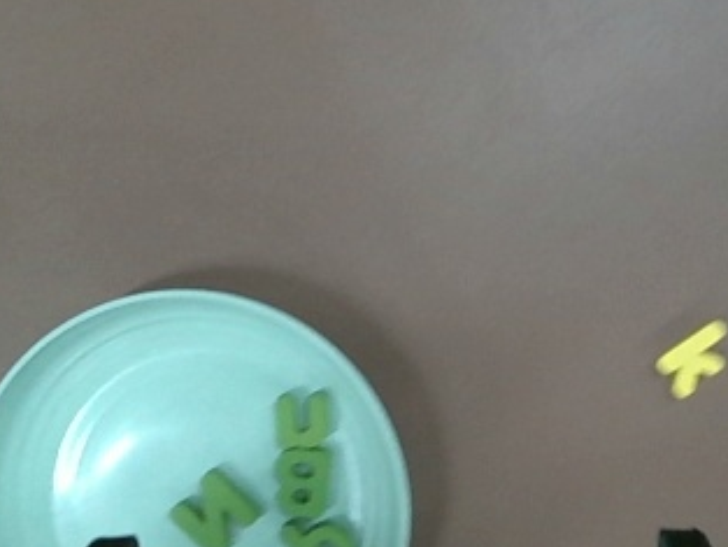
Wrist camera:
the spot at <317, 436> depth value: 0.417 m
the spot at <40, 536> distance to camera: 0.438 m
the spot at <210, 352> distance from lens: 0.426 m
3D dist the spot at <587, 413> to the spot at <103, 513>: 0.229 m
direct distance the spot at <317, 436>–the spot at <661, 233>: 0.183 m
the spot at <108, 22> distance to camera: 0.427 m
